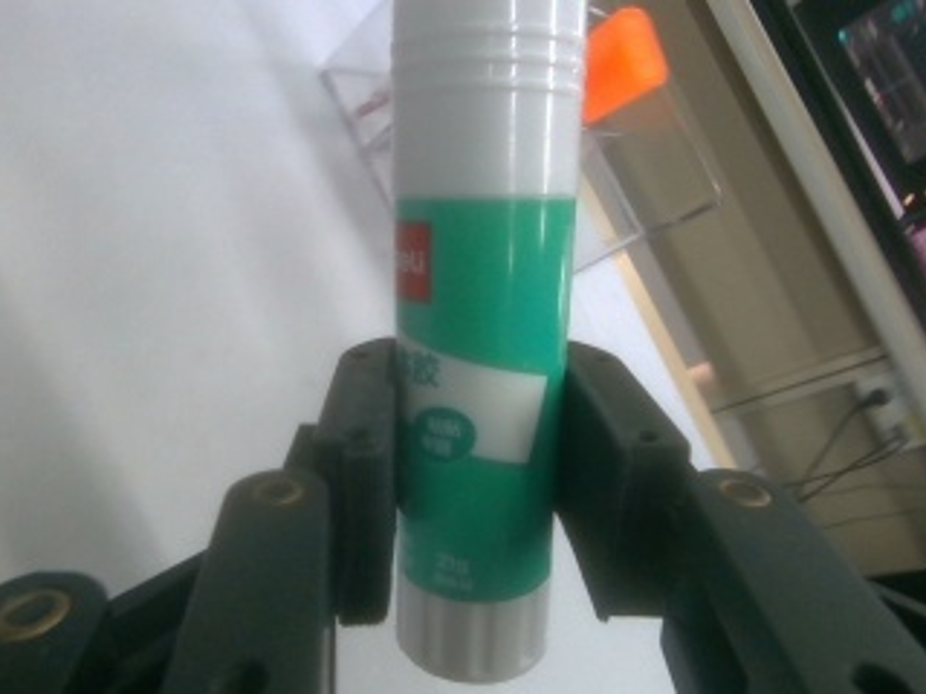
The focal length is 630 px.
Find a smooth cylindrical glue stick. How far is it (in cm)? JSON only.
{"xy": [490, 73], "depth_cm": 7.3}
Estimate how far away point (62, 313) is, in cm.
14.9
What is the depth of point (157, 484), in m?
0.15
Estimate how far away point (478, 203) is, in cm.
7.6
